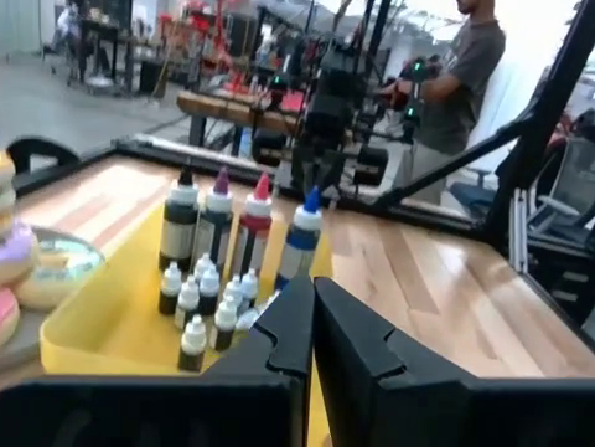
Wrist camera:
Q: From where this photo was taken, how far away is the point at column 135, row 343? Round it.
A: 12 inches
Q: How far away from the viewer does the point at column 213, row 256 sit? Round it.
A: 16 inches
Q: Distance of the point at column 135, row 343 relative to the point at column 213, row 256? Round it.
A: 5 inches
Q: Please estimate how far the point at column 125, row 24 lies from the point at column 329, row 128. Round it.
A: 169 inches
Q: Tell me how far into the scene the point at column 472, row 312 sits, measured from the camera. Round it.
A: 18 inches
Q: Now find how far the point at column 472, row 312 is from the point at column 193, row 195. Round it.
A: 13 inches
Q: Quick one: depth of the point at column 92, row 250? Round it.
A: 13 inches
